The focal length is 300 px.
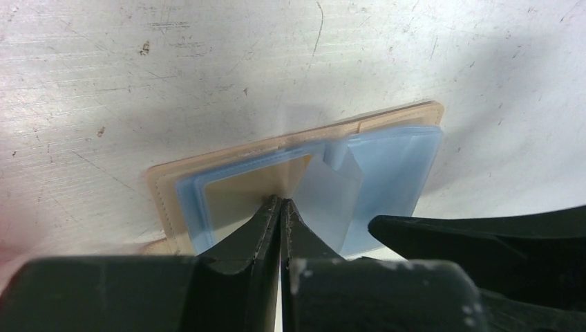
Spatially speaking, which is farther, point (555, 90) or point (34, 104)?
point (555, 90)

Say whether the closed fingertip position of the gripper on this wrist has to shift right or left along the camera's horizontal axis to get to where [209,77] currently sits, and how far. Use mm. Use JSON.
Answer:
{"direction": "left", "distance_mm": 25}

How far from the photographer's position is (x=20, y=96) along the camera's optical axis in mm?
90

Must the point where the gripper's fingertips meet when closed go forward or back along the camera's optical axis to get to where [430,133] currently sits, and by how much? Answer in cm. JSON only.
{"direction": "forward", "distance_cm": 2.8}

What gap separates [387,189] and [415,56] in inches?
3.13

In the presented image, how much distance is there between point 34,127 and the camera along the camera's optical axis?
9.6 cm

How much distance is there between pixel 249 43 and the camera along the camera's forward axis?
0.364ft

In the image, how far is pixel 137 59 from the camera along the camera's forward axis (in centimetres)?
9.8

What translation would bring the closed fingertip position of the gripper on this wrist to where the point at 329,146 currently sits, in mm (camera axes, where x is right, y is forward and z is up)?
(25, 5, 29)

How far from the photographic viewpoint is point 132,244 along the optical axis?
0.453 feet

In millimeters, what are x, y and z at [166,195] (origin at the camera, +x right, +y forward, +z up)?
(-55, 131, -11)

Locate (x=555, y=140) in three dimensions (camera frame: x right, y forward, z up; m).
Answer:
(0.242, 0.271, 0.027)

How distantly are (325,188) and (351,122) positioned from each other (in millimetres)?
40

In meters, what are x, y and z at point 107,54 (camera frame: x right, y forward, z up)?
(-0.058, 0.094, 0.037)

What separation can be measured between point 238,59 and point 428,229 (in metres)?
0.126

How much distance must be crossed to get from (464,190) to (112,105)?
0.847 feet

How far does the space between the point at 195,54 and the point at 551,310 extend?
0.524 feet

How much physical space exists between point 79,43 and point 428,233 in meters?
0.170

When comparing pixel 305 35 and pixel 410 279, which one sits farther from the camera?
pixel 305 35

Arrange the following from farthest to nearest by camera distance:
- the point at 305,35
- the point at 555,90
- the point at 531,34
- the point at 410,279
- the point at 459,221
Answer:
1. the point at 555,90
2. the point at 531,34
3. the point at 459,221
4. the point at 305,35
5. the point at 410,279

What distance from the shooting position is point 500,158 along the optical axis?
0.245 metres

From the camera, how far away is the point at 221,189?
0.460 feet

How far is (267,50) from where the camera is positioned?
4.53 inches

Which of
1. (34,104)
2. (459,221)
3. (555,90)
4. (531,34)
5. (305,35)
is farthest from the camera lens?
(555,90)

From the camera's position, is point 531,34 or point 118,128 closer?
point 118,128

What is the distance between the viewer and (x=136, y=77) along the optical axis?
0.101 m

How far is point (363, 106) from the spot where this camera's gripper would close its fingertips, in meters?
0.064
